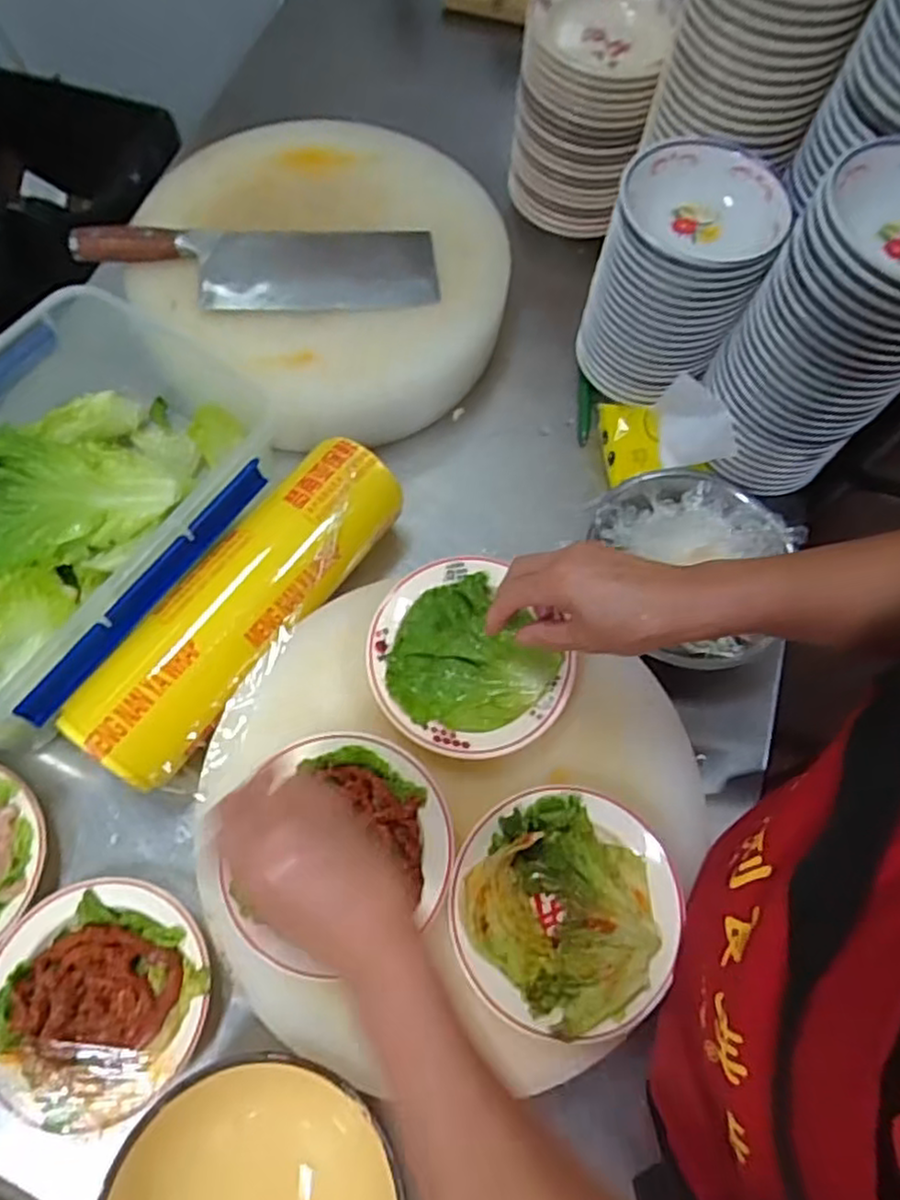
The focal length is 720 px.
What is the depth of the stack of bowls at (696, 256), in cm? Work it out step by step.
Endpoints: (721, 143), (642, 405)
True size ≈ 26.9 cm
Size in pixels = sqrt((721 - 642)^2 + (405 - 143)^2) = 274 px
Depth = focal length * true size / size in pixels = 720 * 26.9 / 274 = 70.7 cm
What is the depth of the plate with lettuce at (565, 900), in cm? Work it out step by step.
Endpoints: (565, 789), (565, 1043)
True size ≈ 17.4 cm
Size in pixels = 1043 - 789 = 254 px
Depth = focal length * true size / size in pixels = 720 * 17.4 / 254 = 49.3 cm
